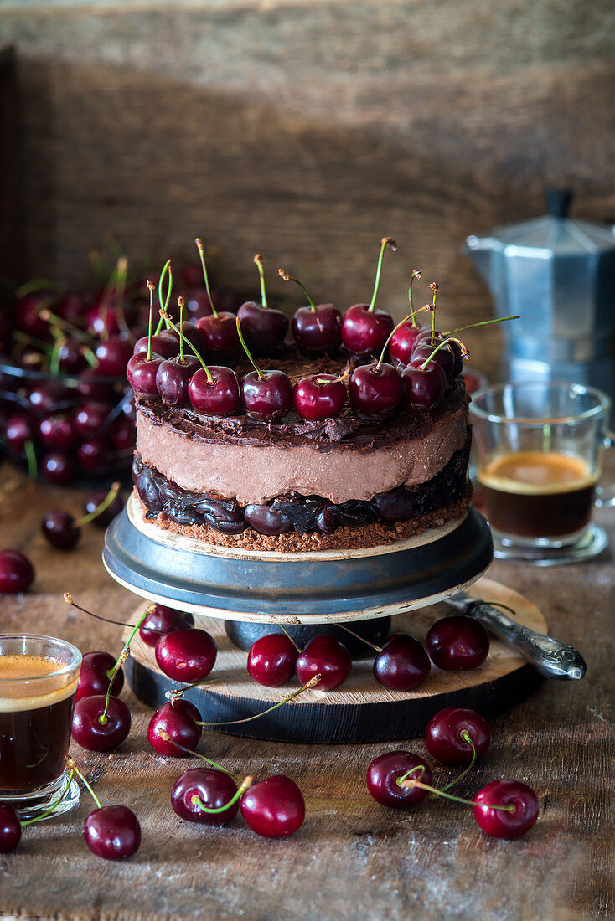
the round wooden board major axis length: 18.7 cm
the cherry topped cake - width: 15.2 cm
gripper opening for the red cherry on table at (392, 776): 2.5 cm
